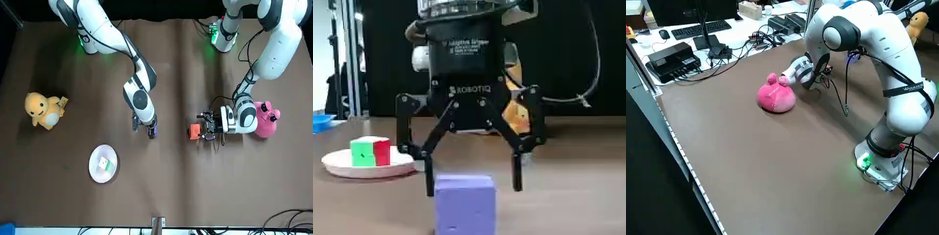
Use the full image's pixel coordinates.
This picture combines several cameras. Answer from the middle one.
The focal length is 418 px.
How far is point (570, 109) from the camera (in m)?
1.55
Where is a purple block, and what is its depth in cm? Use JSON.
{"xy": [465, 211], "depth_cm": 41.0}
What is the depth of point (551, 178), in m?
0.67
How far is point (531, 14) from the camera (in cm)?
42.4
